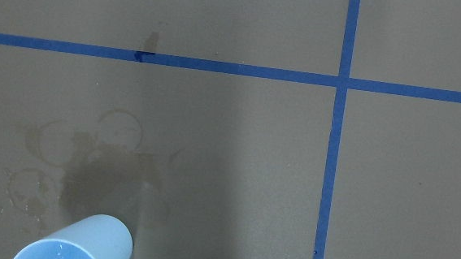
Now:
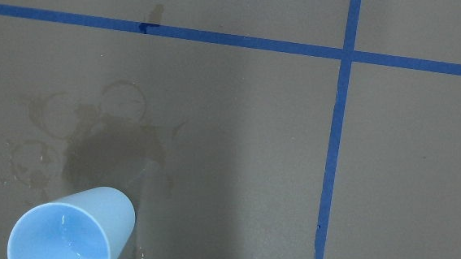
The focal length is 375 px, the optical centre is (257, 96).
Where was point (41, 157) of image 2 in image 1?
[38, 185]
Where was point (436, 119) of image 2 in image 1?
[431, 146]
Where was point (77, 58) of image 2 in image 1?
[73, 86]
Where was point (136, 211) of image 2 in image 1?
[133, 237]
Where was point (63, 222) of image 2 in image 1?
[60, 252]
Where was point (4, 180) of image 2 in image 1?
[1, 208]
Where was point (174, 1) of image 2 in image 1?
[169, 29]
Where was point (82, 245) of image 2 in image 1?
out of view
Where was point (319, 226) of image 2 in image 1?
[315, 252]
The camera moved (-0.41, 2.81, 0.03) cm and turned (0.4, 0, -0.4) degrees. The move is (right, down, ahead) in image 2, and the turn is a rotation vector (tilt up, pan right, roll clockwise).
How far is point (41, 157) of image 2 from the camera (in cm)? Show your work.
In image 1: (38, 185)
Lens distortion: small
With the camera's turn undone = (38, 185) rotated by (-0.4, 0, 0.4) degrees = (37, 186)
Disparity in y = 186 − 157 = 29 px
Pixels from centre = 186 − 96 = 90 px
Depth = (focal length × move down − pixels from centre × move ahead) ÷ disparity = (375 × 2.81 − 90 × 0.03) ÷ 29 = (1053.75 − 2.7) ÷ 29 = 1051.05 ÷ 29 = 36.2 cm
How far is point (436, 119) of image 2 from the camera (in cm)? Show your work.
In image 1: (431, 146)
Lens distortion: small
With the camera's turn undone = (431, 146) rotated by (-0.4, 0, 0.4) degrees = (431, 150)
Disparity in y = 150 − 119 = 31 px
Pixels from centre = 150 − 96 = 54 px
Depth = (focal length × move down − pixels from centre × move ahead) ÷ disparity = (375 × 2.81 − 54 × 0.03) ÷ 31 = (1053.75 − 1.62) ÷ 31 = 1052.13 ÷ 31 = 33.9 cm
